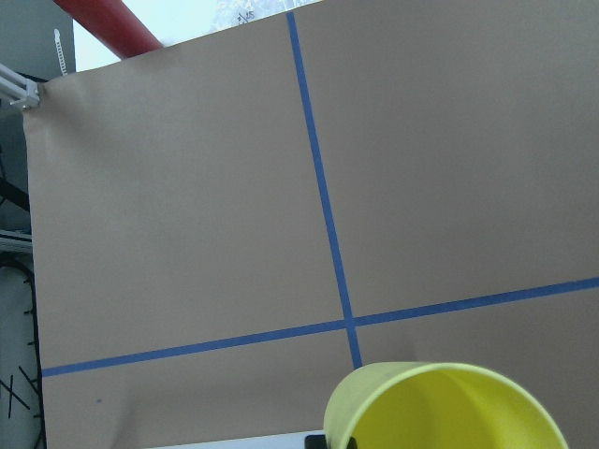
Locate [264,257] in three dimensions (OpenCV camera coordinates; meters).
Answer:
(-0.040, 0.034, 0.489)

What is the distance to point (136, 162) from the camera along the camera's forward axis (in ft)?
1.760

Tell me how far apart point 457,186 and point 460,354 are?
0.170 metres

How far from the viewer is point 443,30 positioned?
18.74 inches

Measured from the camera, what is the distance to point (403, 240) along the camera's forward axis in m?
0.459

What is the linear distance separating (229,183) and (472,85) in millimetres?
287

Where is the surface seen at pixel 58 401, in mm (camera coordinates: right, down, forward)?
(-290, 210, 521)

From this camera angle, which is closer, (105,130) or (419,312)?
(419,312)

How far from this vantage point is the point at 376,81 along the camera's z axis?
484mm

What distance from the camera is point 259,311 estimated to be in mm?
483

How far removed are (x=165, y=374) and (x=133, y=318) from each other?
2.99 inches

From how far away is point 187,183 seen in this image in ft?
1.702

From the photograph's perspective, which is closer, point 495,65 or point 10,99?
point 495,65

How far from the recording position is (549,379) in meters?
0.416

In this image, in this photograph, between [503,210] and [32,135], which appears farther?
[32,135]

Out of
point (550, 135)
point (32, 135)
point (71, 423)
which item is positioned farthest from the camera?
point (32, 135)

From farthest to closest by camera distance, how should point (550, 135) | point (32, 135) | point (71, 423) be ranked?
point (32, 135) → point (71, 423) → point (550, 135)

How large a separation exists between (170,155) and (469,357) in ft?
1.318

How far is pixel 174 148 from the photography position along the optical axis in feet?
1.730

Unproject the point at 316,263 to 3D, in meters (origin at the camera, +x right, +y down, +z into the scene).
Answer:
(0.018, 0.040, 0.476)

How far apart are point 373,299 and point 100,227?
0.342m

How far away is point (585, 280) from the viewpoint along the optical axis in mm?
419

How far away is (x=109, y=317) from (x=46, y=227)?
0.483 ft
